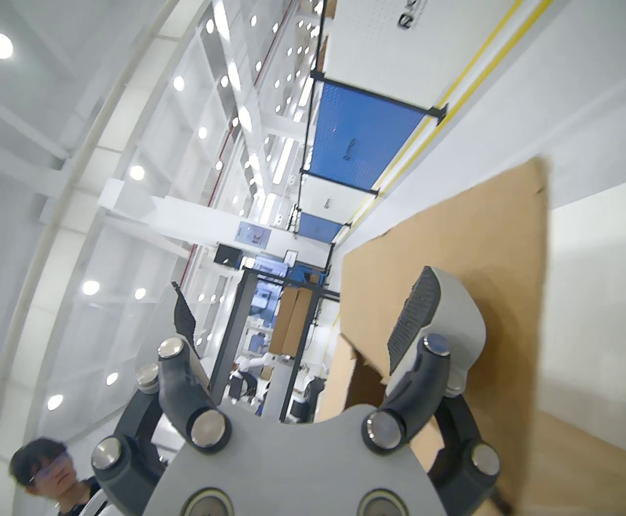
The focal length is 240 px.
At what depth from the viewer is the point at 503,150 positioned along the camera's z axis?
3.825 ft

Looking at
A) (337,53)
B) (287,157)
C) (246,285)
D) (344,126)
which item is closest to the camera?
(246,285)

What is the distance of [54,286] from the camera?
3312 mm

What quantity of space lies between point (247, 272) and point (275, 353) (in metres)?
0.35

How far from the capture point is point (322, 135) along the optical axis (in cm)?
250.4

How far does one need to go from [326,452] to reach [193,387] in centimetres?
4.2

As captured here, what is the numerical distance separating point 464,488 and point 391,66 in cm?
228.5

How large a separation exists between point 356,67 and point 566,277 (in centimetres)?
216.6

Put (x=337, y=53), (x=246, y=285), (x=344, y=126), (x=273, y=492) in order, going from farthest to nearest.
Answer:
(x=344, y=126), (x=337, y=53), (x=246, y=285), (x=273, y=492)

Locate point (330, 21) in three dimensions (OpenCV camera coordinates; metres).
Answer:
(0.145, -1.732, 1.532)

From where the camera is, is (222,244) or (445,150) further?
(222,244)

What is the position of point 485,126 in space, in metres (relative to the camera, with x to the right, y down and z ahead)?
(1.064, -0.836, 1.344)

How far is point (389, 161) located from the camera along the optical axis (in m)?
2.64

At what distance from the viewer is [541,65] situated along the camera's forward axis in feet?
3.24

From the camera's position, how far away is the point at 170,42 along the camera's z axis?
348.6cm

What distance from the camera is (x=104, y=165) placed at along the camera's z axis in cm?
356.9

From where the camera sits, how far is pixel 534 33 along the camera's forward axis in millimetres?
1050

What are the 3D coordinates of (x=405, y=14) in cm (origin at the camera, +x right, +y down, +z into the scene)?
(58.8, -155.2, 130.4)

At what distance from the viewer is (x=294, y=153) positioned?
646.7cm

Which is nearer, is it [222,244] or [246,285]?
[246,285]

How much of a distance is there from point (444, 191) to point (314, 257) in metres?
2.65

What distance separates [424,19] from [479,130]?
772 mm

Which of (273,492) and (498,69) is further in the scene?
(498,69)
